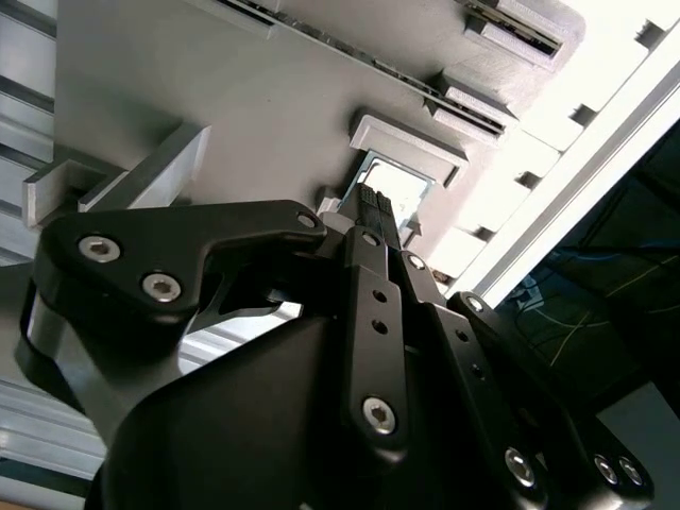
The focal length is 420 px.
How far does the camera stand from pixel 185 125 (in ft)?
0.686

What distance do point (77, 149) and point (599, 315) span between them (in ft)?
4.898

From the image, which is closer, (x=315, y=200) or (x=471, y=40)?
(x=471, y=40)

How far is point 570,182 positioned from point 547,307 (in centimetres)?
123.6

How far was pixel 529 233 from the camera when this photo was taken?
0.812ft

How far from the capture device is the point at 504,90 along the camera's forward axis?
196 mm

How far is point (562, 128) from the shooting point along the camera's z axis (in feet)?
0.698

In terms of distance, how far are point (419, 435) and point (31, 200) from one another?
0.211 meters

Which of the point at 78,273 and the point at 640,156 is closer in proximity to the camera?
the point at 78,273

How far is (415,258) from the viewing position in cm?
13.9

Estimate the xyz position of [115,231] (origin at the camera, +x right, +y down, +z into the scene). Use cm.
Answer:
(-4.2, -0.4, 7.8)

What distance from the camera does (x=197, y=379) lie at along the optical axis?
0.065 meters

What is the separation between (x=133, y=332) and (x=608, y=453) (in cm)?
9.7

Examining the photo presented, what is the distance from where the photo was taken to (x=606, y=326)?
4.468ft

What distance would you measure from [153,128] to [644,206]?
1.264 metres

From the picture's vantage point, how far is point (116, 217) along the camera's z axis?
0.081m

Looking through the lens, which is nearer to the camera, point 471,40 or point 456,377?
point 456,377

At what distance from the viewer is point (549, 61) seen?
0.166m

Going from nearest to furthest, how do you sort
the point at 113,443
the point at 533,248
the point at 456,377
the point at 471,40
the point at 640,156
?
the point at 113,443 → the point at 456,377 → the point at 471,40 → the point at 640,156 → the point at 533,248

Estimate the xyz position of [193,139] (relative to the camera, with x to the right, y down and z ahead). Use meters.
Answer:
(-0.069, -0.054, 0.201)

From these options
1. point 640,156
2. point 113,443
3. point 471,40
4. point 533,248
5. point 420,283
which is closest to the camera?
point 113,443

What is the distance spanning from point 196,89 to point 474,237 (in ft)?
0.568

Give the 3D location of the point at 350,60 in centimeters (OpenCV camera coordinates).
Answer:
(0.5, -8.9, 19.2)
